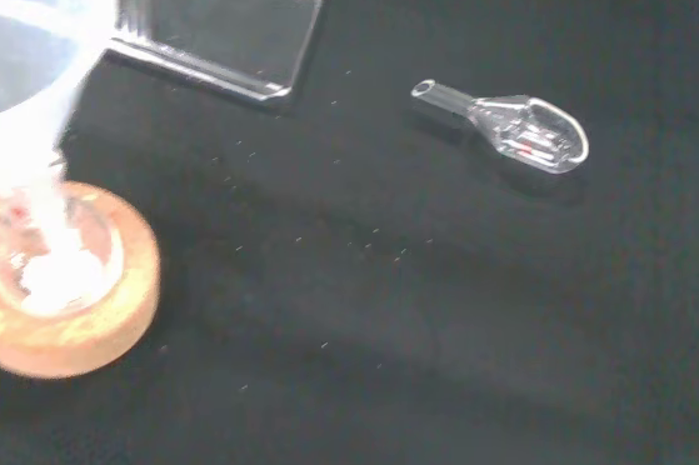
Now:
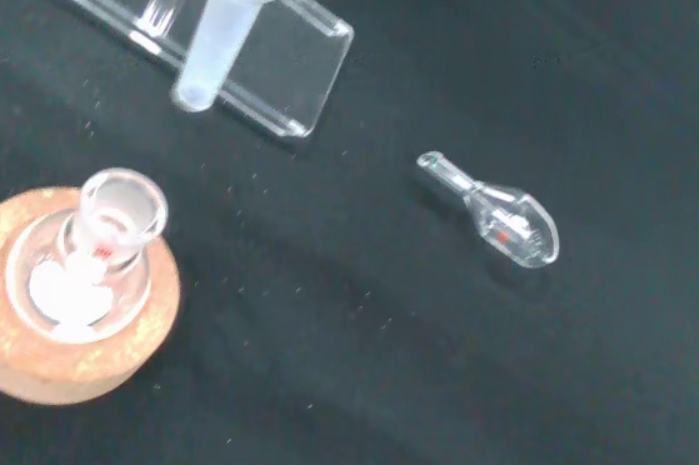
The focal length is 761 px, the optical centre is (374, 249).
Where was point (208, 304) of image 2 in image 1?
[205, 267]
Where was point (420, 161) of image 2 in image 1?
[415, 92]
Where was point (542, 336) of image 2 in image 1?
[583, 239]
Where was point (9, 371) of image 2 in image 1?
[3, 350]
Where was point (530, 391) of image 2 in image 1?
[576, 296]
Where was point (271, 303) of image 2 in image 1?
[271, 255]
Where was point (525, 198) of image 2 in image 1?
[533, 102]
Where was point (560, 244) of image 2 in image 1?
[589, 141]
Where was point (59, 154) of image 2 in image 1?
hidden
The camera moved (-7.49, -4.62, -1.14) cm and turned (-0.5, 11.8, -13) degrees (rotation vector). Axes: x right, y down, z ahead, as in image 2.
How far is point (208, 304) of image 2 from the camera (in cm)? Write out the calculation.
In image 1: (205, 267)
Lens distortion: small
With the camera's turn undone = (205, 267) rotated by (0.5, -11.8, 13) degrees = (33, 202)
Parallax in x = 33 - 208 = -175 px
Pixels from centre = 33 - 374 = -341 px
Depth = (focal length * move right - pixels from centre * move ahead) / parallax = (761 * (-7.49) - (-341) * (-1.14)) / (-175) = (-5699.89 - 388.74) / (-175) = -6088.63 / (-175) = 34.8 cm
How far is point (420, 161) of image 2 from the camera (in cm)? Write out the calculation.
In image 1: (415, 92)
Lens distortion: small
With the camera's turn undone = (415, 92) rotated by (0.5, -11.8, 13) degrees = (294, 80)
Parallax in x = 294 - 420 = -126 px
Pixels from centre = 294 - 374 = -80 px
Depth = (focal length * move right - pixels from centre * move ahead) / parallax = (761 * (-7.49) - (-80) * (-1.14)) / (-126) = (-5699.89 - 91.2) / (-126) = -5791.09 / (-126) = 46.0 cm
